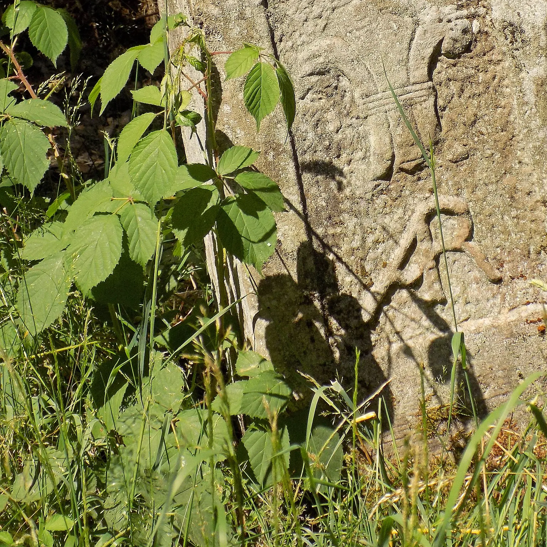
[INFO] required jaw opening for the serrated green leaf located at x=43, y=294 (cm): 4.3
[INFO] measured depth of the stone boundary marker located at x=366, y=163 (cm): 105.2
